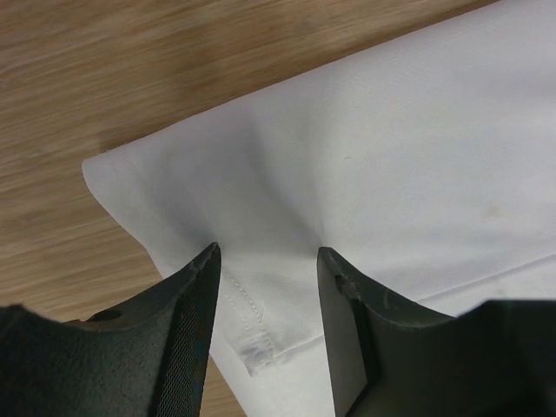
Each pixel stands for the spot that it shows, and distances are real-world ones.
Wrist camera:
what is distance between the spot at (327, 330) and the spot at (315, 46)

10.0 centimetres

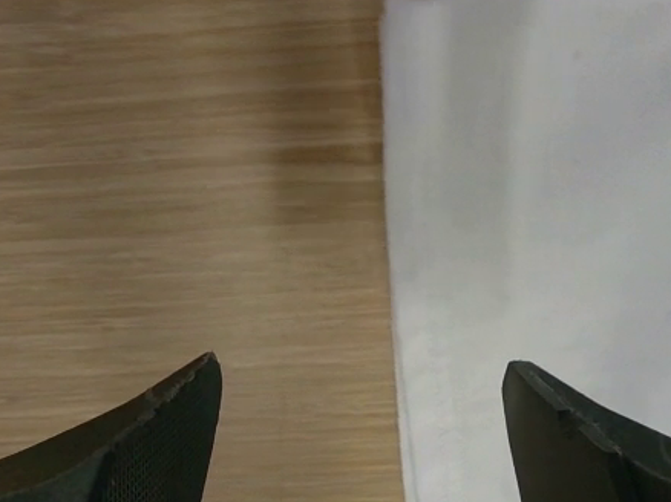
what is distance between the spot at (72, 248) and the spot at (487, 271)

13.2 centimetres

